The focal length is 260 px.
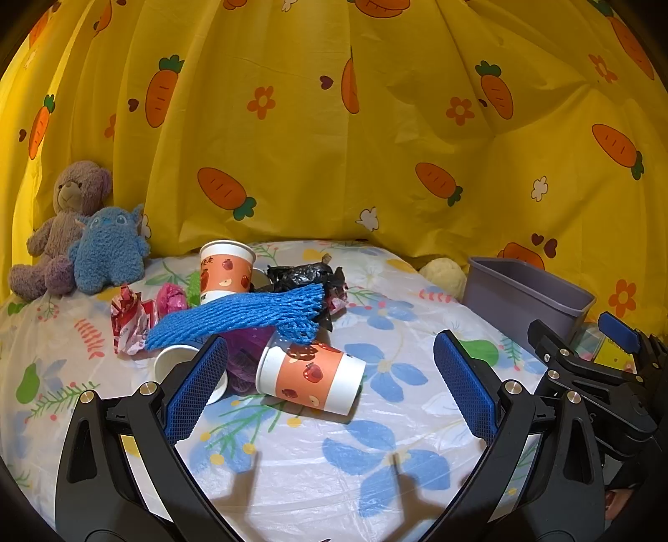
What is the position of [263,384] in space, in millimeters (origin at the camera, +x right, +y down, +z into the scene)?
(-55, 97, 187)

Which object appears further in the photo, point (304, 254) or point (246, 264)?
point (304, 254)

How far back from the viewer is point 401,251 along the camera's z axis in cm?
65.9

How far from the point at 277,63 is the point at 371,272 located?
497 mm

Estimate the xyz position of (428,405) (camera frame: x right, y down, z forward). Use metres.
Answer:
(0.096, 0.136, 0.208)

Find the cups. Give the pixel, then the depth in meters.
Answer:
(311, 377), 0.184 meters

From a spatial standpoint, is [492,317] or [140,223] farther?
[140,223]

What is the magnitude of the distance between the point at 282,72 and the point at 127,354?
57.7 centimetres

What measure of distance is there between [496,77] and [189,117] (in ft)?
2.313

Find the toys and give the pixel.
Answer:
(107,249)

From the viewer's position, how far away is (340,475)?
14.3 cm

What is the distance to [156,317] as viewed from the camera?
0.249 metres

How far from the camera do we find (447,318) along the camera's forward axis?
356 millimetres

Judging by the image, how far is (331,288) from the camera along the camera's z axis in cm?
33.8

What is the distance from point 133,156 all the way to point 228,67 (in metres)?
0.297

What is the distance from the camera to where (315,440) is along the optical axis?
0.568 feet

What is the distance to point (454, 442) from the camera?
0.531ft

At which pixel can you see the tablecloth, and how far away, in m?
(317,475), 0.142 m

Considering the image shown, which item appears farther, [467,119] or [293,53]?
[467,119]

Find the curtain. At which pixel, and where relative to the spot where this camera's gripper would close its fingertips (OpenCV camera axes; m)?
(334, 137), offset (0.008, -0.290, 0.331)

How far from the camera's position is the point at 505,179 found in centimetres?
56.0

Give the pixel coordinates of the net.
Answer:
[238,319]
